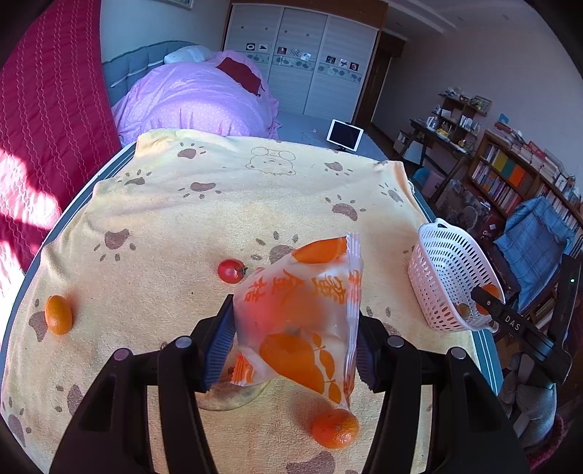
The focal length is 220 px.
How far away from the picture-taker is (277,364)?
82mm

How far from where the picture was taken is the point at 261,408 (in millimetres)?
158

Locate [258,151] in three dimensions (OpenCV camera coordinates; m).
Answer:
(-0.069, -0.197, 0.465)

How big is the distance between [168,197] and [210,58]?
2.070 metres

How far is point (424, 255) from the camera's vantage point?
23.6 centimetres

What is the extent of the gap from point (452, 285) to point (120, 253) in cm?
51.1

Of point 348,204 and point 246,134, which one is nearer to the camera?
point 348,204

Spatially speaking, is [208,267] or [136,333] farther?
[208,267]

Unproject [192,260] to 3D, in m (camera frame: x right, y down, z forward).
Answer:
(-0.117, 0.024, 0.253)

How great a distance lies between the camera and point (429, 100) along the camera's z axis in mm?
2542

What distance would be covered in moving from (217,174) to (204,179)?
0.027 metres

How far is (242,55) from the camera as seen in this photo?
163.9cm

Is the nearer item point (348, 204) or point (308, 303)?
point (308, 303)

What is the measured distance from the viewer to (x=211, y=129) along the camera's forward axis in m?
0.890

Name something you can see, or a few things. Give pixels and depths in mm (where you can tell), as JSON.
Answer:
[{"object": "yellow paw-print cloth", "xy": [182, 218], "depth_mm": 289}, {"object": "translucent fruit packet", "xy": [302, 313], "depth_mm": 82}, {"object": "mandarin", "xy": [335, 427], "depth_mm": 130}, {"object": "kumquat", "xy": [58, 315]}, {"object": "cherry tomato", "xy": [231, 271], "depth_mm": 233}]

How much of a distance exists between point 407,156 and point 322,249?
11.563 feet

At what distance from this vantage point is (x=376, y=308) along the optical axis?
0.258m

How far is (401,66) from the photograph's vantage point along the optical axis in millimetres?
3297
